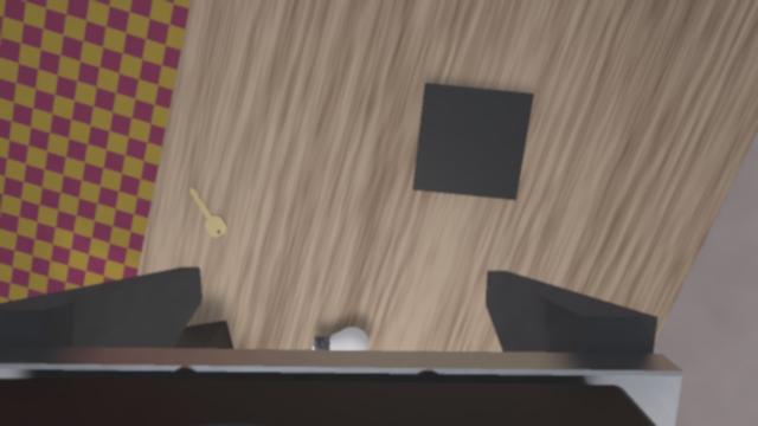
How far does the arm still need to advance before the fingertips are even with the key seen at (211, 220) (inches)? 11.8 inches along the approach axis.
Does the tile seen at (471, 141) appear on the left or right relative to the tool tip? Right, as far as I can tell.
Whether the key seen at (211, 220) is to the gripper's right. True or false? false
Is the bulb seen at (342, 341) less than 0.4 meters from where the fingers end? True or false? true
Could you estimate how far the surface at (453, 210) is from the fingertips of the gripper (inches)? 12.2 inches from the fingertips.
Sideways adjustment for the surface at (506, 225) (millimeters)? Around 129 millimeters right.
